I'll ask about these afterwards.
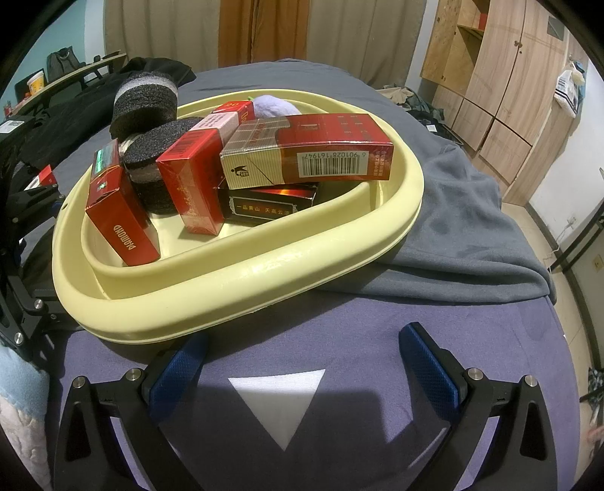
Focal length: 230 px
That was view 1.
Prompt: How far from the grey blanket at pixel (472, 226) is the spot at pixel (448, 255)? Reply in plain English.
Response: approx 5.2 cm

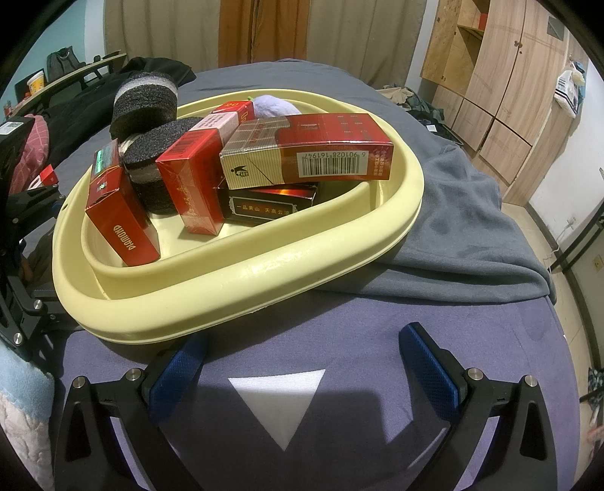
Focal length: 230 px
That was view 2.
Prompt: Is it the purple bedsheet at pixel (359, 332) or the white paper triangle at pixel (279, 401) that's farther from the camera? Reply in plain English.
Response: That would be the purple bedsheet.

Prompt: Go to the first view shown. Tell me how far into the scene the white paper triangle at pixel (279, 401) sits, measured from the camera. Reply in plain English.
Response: Its depth is about 10.6 cm.

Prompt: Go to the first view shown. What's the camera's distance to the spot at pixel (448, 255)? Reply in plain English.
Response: It's about 14.7 cm away.

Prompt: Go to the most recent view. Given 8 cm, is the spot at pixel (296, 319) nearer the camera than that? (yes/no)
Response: No

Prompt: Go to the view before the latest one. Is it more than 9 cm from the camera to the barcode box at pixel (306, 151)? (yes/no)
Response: Yes

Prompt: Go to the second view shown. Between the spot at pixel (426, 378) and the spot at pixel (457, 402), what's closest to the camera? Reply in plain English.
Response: The spot at pixel (457, 402), it seems.

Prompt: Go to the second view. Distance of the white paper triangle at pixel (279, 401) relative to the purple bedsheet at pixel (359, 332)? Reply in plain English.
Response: roughly 5.8 cm

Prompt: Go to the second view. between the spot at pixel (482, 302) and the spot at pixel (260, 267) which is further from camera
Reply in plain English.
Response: I think the spot at pixel (482, 302).

